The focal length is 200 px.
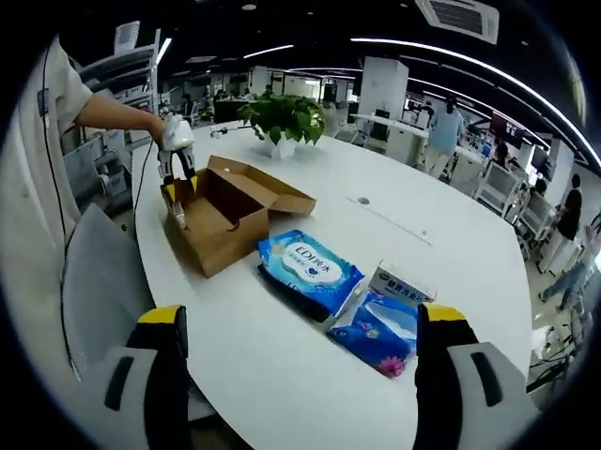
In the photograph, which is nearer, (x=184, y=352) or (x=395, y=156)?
(x=184, y=352)

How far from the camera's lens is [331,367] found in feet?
0.734

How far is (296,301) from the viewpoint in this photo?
298 mm

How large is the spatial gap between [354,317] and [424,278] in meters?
0.217

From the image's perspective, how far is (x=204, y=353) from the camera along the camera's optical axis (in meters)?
0.219

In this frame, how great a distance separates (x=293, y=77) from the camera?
5.098 m

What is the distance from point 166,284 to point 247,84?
6.774 m

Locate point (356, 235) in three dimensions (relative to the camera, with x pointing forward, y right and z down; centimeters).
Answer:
(45.8, 13.0, 3.4)

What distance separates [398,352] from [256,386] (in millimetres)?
197

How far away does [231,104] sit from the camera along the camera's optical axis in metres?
2.605

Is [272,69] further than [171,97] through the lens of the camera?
Yes

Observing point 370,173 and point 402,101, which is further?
point 402,101

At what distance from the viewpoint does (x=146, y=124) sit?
0.312 meters

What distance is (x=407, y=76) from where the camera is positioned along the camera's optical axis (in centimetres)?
409.3

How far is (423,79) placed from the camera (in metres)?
3.996

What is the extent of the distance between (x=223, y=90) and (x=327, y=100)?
3414 millimetres

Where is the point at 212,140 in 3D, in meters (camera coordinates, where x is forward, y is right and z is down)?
(1.112, -0.576, -0.527)
